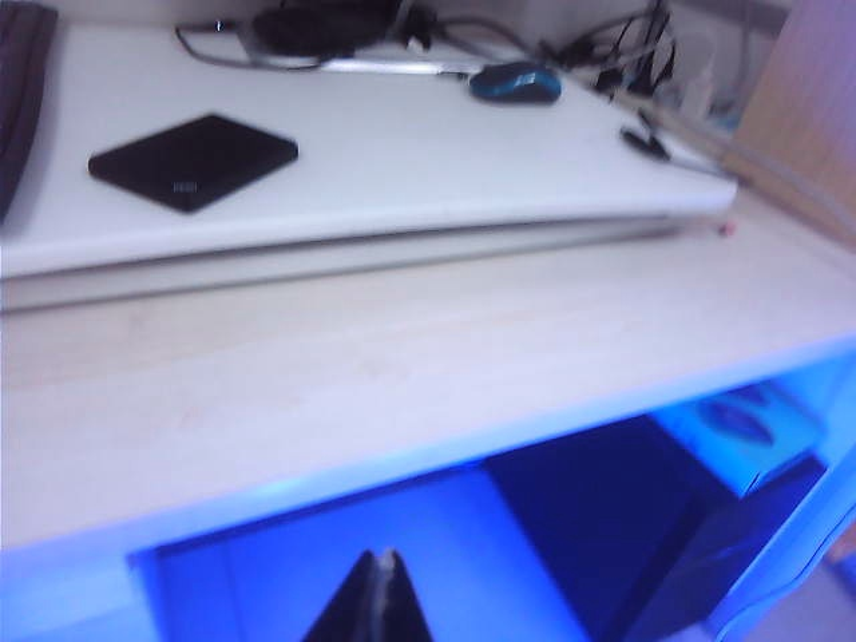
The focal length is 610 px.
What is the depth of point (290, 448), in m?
0.310
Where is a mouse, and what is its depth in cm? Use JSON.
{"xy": [524, 83], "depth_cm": 61.3}
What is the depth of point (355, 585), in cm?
8.5
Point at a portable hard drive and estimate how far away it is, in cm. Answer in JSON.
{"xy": [185, 166], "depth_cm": 40.0}
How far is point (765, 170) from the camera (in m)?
0.688
